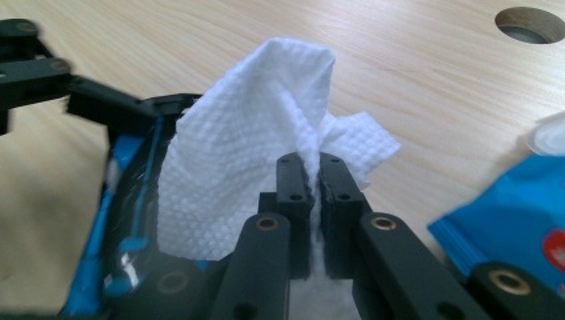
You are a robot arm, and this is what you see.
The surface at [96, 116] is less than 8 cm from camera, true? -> no
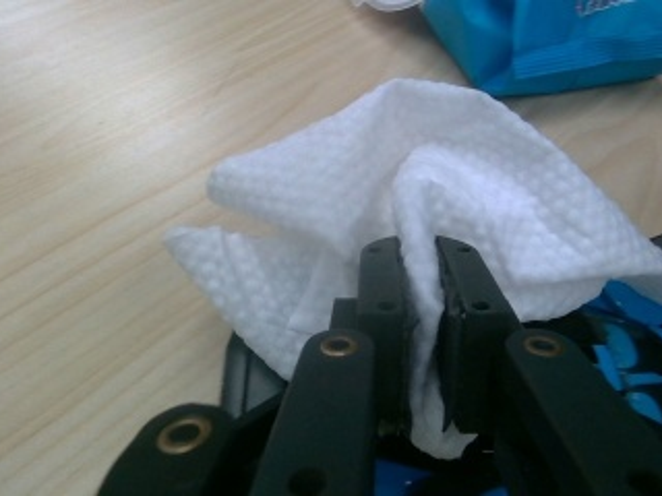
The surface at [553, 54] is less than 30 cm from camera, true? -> yes
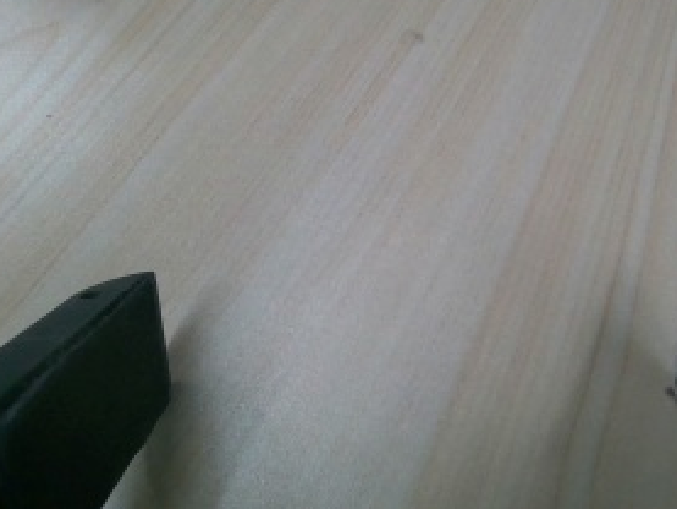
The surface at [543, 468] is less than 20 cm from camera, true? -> yes
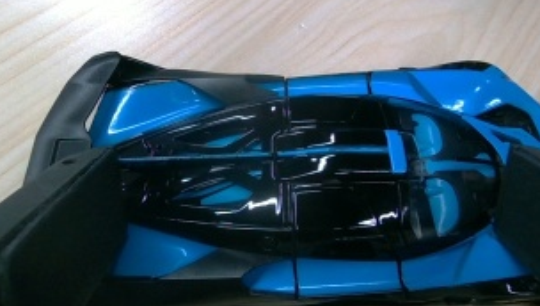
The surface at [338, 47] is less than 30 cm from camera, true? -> yes
